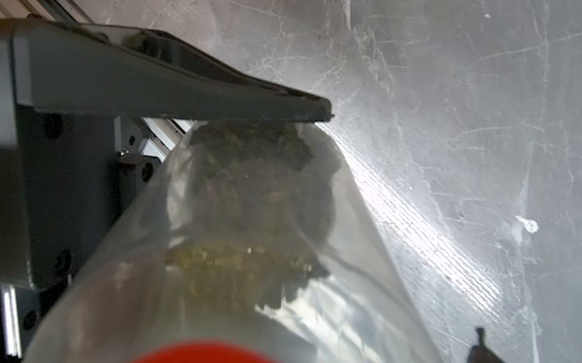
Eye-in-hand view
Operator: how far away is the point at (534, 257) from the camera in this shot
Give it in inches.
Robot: 11.0
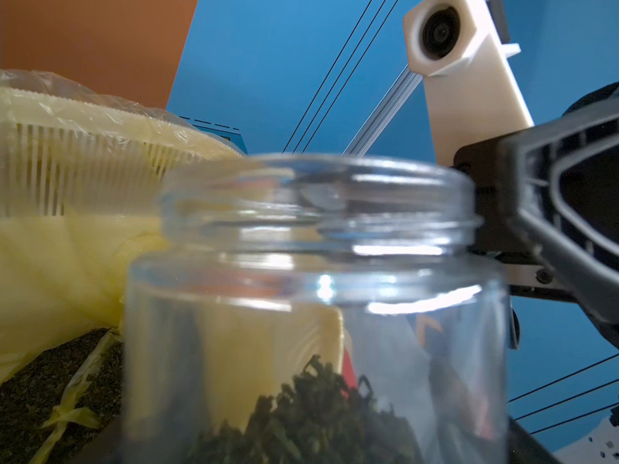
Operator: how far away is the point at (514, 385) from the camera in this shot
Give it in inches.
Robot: 27.3
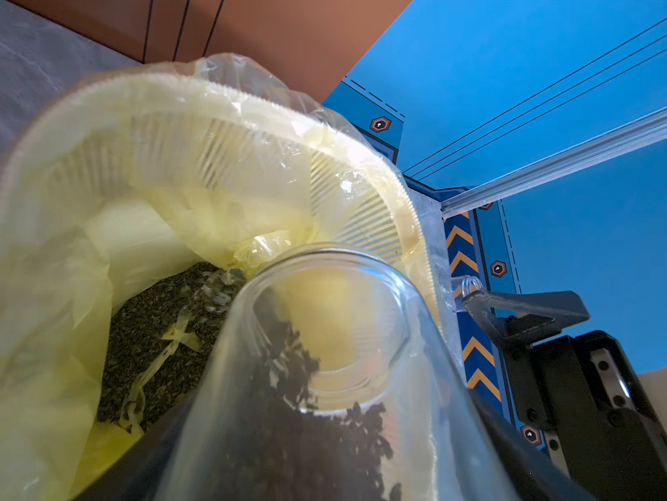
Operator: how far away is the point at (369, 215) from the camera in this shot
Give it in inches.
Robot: 10.2
